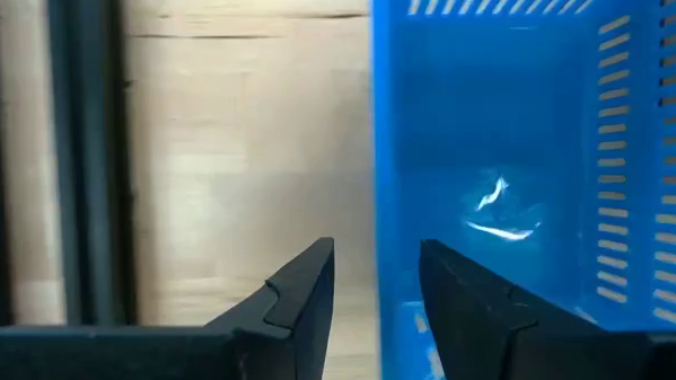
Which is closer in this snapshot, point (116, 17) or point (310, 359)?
point (310, 359)

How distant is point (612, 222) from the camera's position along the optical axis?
0.510 feet

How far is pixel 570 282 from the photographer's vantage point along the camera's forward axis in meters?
0.166

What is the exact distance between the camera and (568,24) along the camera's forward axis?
159 mm

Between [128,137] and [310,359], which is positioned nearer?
[310,359]

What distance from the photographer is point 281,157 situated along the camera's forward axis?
0.543ft

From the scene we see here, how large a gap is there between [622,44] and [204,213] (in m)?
0.195

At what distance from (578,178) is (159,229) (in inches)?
7.58

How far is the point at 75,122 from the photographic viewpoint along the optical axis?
0.500 ft

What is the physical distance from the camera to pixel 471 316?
0.072 meters

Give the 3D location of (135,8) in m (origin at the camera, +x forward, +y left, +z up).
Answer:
(0.163, 0.089, 0.080)

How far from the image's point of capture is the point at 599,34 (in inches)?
6.24

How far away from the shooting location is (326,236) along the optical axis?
16.7 centimetres

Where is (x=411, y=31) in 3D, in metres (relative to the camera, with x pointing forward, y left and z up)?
(0.160, -0.032, 0.070)

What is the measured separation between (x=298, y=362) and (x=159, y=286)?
132 millimetres

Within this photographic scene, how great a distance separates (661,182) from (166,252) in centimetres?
20.7

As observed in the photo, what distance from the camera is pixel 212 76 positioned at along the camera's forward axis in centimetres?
16.4

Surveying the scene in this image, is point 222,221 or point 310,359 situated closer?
point 310,359

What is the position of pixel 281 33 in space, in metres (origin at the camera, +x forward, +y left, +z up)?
(0.163, 0.025, 0.070)

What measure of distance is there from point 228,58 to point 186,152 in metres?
0.046

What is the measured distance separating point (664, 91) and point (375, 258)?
0.132 m
